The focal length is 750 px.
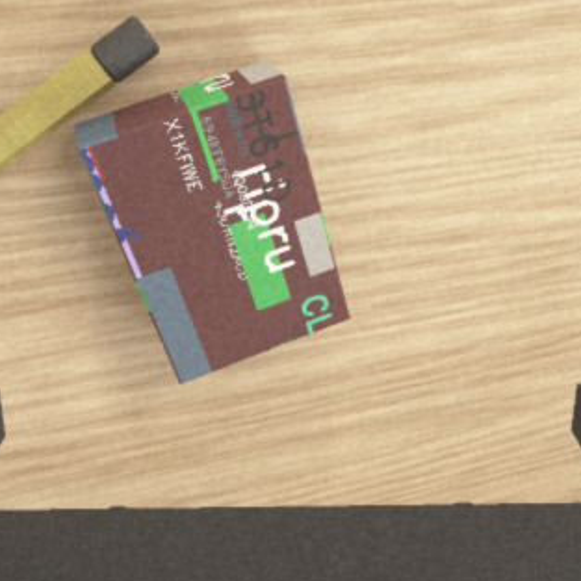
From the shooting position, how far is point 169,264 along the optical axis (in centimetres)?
19.5

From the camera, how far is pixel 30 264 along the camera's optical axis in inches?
8.20

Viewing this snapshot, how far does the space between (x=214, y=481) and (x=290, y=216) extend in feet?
0.358

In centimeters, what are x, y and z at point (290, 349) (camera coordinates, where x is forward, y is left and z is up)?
(24.4, 0.0, -1.9)

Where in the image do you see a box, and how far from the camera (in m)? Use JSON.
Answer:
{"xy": [218, 218], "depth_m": 0.193}

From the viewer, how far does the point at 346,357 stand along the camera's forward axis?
0.251 metres

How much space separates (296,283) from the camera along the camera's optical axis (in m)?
0.207

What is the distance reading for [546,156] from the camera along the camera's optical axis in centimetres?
23.7

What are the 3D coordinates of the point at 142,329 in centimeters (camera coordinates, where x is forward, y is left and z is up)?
(22.6, 4.4, -1.2)

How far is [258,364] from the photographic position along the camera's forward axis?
9.58 inches

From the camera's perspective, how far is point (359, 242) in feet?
0.763

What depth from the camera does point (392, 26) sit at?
20.4 cm
